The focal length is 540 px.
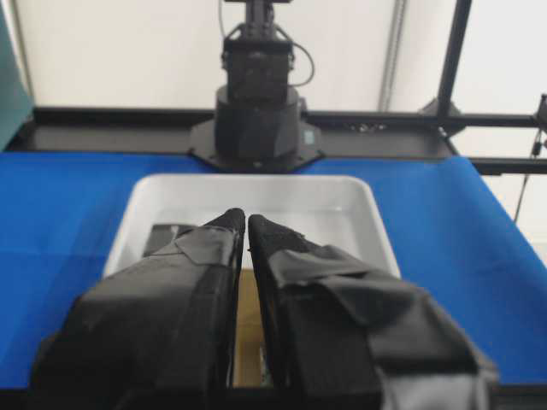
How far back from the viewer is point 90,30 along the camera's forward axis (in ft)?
4.149

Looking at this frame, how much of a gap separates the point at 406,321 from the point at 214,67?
4.308ft

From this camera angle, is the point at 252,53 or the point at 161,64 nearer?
the point at 252,53

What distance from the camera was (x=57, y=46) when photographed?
1282mm

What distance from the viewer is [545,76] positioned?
4.382 feet

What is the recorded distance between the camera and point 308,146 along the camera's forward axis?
2.597 ft

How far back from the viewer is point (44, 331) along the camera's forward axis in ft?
1.635

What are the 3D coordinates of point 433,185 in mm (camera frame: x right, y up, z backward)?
(229, 21, -732)

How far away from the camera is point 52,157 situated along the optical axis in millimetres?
787

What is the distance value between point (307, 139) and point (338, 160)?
0.184 ft

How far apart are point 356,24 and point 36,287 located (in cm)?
95.8

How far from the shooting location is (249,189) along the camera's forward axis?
674 millimetres

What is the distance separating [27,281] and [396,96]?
1.016 metres

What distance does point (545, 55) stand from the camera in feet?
4.281

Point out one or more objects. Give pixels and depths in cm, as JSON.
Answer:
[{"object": "tray", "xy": [342, 201], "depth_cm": 67.4}]

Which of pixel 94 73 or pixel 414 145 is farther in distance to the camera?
pixel 94 73

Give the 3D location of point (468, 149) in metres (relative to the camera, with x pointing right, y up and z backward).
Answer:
(0.394, 0.101, -1.042)

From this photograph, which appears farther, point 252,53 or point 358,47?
point 358,47
